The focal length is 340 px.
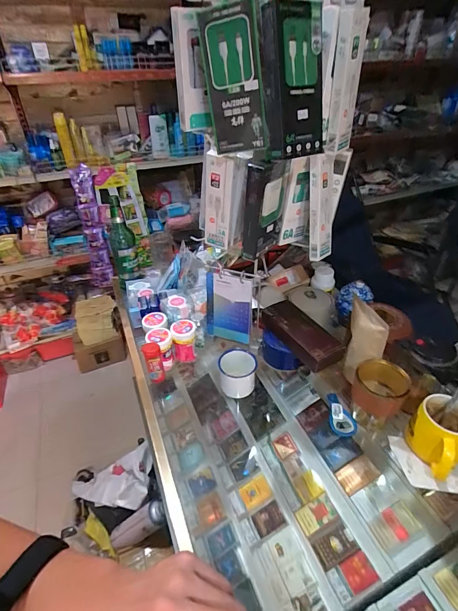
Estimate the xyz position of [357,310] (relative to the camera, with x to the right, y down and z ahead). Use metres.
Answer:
(0.243, 0.009, 0.651)

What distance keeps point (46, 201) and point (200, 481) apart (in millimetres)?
1584

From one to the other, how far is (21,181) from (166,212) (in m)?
0.722

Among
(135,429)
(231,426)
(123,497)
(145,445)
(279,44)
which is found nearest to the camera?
(279,44)

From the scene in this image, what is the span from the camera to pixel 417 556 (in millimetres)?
673

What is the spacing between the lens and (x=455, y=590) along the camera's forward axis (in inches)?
24.52

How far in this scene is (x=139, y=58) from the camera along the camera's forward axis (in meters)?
1.431

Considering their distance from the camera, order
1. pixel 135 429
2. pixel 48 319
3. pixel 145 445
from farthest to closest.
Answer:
pixel 48 319, pixel 135 429, pixel 145 445

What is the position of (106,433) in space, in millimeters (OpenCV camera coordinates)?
(-645, 670, 1803)

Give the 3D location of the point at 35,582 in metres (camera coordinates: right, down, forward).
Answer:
(-0.157, 0.225, 0.280)

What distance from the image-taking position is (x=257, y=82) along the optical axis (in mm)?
538

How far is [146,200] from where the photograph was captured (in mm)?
2129

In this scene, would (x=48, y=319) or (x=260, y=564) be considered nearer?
(x=260, y=564)

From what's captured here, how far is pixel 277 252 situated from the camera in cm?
101.4

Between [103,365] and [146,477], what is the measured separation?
1024 millimetres

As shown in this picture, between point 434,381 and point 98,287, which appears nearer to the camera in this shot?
point 434,381

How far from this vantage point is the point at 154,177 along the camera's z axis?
2.163 m

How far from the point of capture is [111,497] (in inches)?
47.36

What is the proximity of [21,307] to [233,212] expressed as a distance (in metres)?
1.775

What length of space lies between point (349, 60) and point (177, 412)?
3.358 ft

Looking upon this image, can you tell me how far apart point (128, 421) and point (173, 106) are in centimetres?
165.5

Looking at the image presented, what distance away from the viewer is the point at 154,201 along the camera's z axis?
6.823ft
